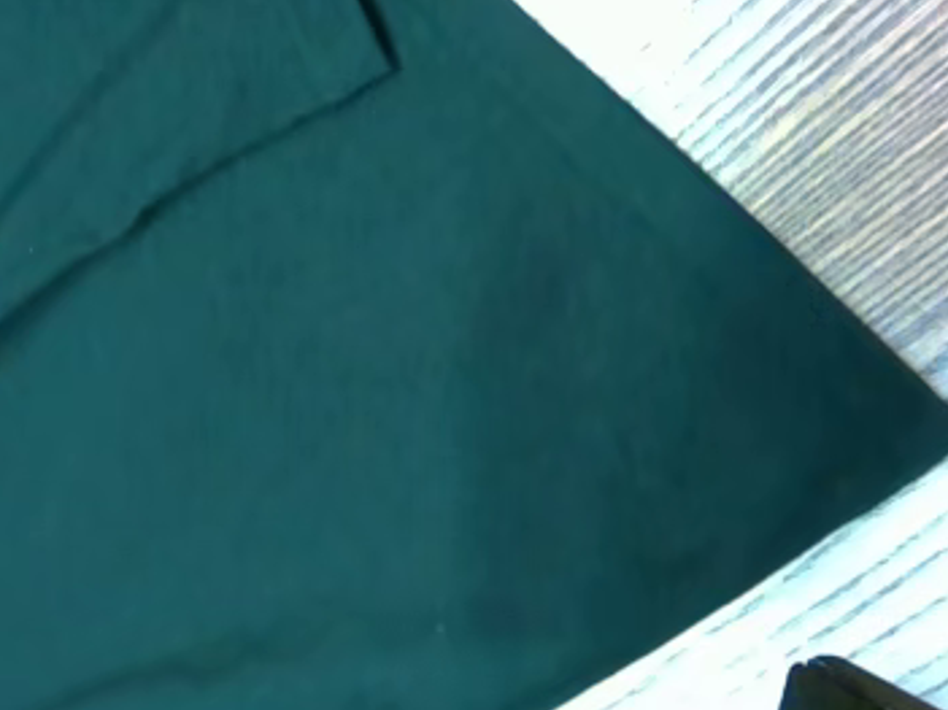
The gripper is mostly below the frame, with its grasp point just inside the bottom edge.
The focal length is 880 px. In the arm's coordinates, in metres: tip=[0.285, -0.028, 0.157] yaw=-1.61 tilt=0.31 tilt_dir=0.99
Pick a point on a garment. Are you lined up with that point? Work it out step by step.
Garment: pixel (222, 373)
Where the gripper would land: (524, 352)
Offset right in the image ≈ -0.094 m
Offset up in the image ≈ -0.015 m
Image right, in the arm's axes = (cos(yaw), sin(yaw)) = (cos(-1.61), sin(-1.61)) = (-0.039, -0.999)
Image up, in the arm's axes = (-sin(yaw), cos(yaw)) = (0.999, -0.039)
Move = offset right × image right + offset up × image up = -0.094 × (-0.039, -0.999) + (-0.015) × (0.999, -0.039) = (-0.011, 0.094) m
New position = tip + move = (0.285, -0.028) + (-0.011, 0.094) = (0.274, 0.066) m
Length of the move = √((-0.011)² + 0.094²) = 0.095 m
Lined up (within 0.02 m)? 0.095 ≥ 0.02, so no
